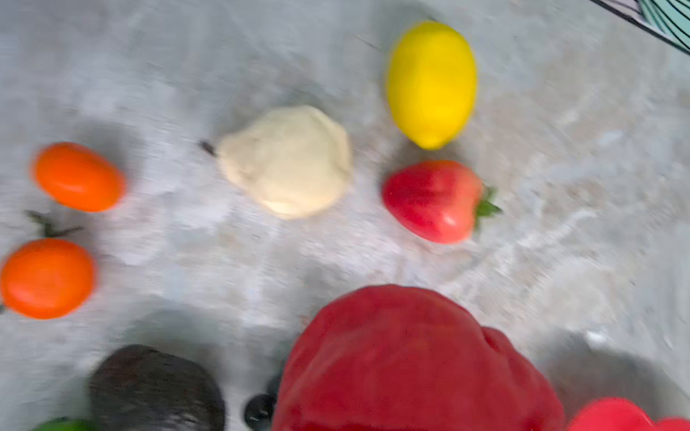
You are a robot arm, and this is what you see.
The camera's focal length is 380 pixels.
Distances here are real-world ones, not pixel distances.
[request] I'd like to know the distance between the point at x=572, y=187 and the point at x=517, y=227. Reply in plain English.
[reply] The estimated distance from the point at x=517, y=227 to the point at x=572, y=187 is 69 mm.
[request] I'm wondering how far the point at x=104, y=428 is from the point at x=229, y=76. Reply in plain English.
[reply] A string stretched from the point at x=229, y=76 to the point at x=104, y=428 would measure 221 mm.
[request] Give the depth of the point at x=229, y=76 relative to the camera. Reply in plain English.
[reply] Along the camera's viewing axis, the point at x=229, y=76 is 306 mm out.
